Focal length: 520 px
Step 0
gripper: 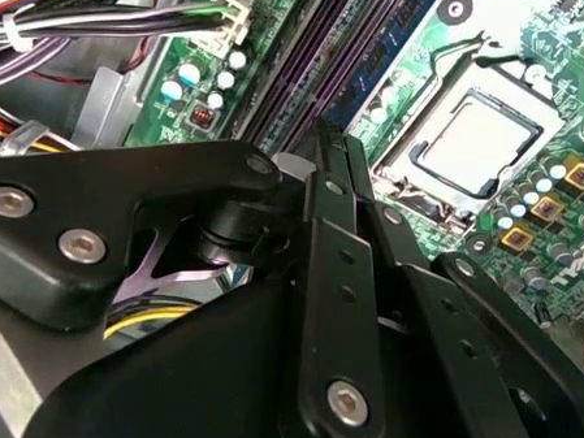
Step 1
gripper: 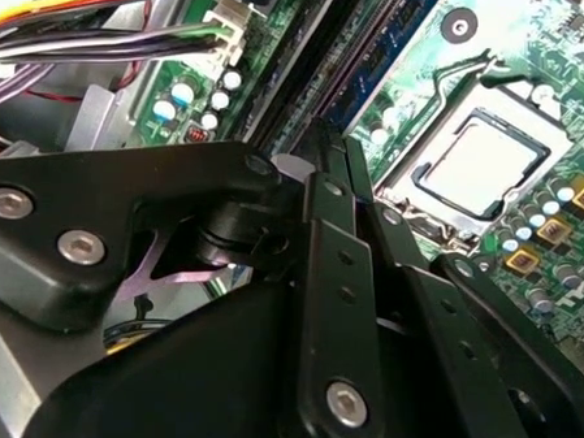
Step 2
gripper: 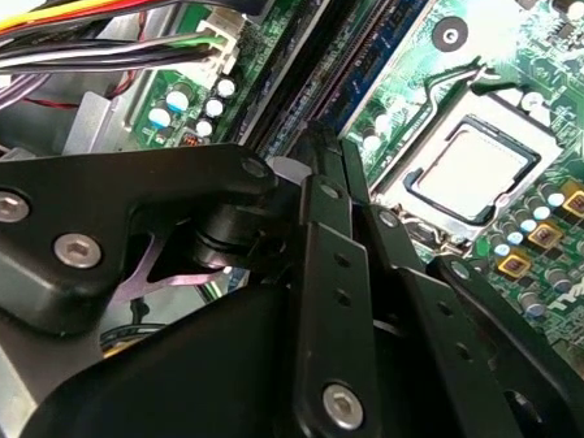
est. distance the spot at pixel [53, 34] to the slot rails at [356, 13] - 91 mm.
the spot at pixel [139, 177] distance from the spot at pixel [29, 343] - 36 mm.
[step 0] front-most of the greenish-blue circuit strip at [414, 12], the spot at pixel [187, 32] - The spot at pixel [187, 32].
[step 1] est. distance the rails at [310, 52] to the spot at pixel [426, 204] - 77 mm.
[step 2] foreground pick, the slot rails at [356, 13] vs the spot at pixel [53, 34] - The spot at pixel [53, 34].
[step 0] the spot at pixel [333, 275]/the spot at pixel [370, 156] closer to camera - The spot at pixel [333, 275].
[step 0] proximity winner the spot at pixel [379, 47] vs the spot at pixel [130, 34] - The spot at pixel [130, 34].
